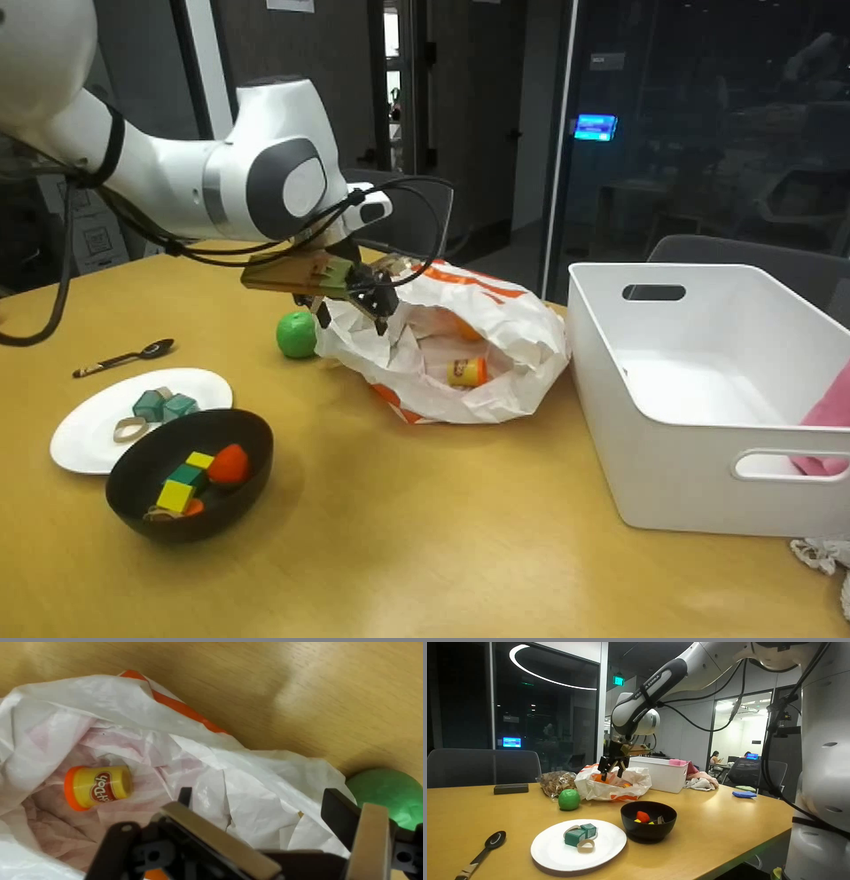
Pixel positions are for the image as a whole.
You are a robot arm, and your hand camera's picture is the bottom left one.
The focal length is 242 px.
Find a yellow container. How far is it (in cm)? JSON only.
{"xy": [115, 777], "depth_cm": 25.9}
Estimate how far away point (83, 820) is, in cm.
33.3
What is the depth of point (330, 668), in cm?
21.6
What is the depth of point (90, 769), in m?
0.265
